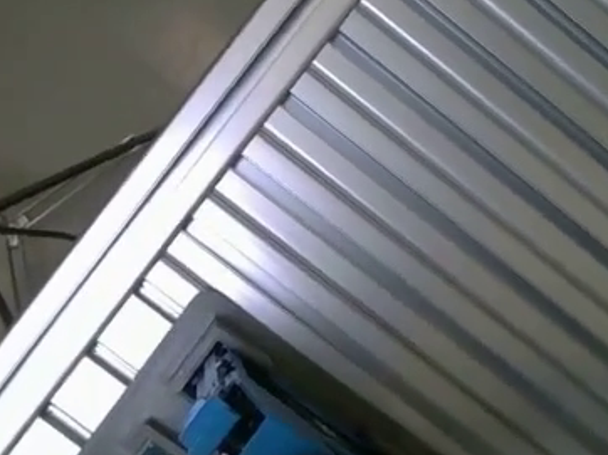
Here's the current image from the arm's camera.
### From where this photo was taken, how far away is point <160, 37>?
approx. 1.140 m

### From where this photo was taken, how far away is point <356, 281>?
approx. 0.346 m

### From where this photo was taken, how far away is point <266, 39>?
approx. 0.345 m

